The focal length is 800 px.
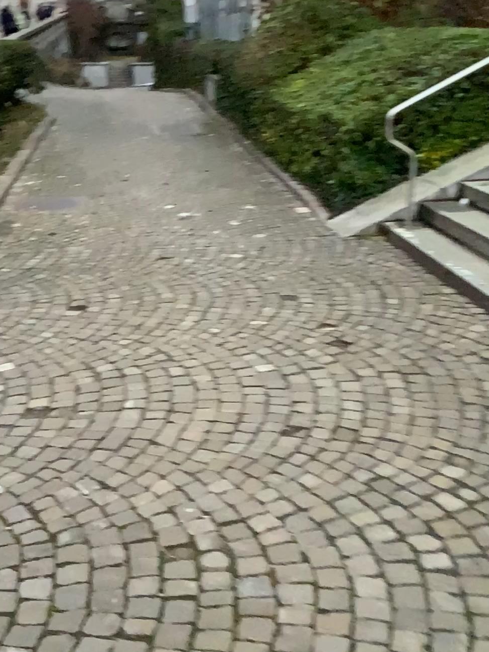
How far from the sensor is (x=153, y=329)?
179 inches

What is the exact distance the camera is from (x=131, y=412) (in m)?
3.54

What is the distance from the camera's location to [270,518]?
274 centimetres

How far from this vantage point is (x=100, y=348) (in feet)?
14.1

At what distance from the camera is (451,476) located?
118 inches

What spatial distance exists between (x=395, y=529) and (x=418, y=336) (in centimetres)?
189

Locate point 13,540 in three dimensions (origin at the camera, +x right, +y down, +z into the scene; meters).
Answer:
(-0.76, 0.71, 2.62)

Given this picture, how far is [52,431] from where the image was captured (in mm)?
3379

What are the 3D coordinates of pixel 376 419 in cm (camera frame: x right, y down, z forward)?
(57, 41, 347)

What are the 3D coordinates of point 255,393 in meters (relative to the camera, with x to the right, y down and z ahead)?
(0.05, 0.32, 3.72)

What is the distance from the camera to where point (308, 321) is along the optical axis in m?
4.62

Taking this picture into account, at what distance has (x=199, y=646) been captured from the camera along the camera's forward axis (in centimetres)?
214

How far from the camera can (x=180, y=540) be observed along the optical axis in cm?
261
